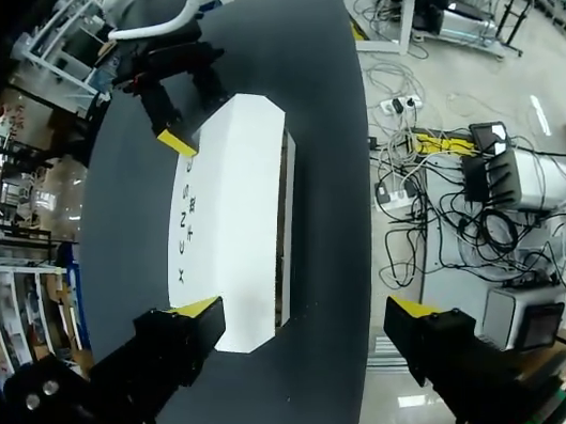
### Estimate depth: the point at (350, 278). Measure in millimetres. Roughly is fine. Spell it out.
two hundred fourteen millimetres

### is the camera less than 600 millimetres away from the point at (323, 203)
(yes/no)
yes

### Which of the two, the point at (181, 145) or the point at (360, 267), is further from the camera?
the point at (360, 267)

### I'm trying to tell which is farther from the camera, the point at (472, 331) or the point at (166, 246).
the point at (166, 246)

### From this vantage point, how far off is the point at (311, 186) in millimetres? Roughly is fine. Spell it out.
two hundred forty-two millimetres

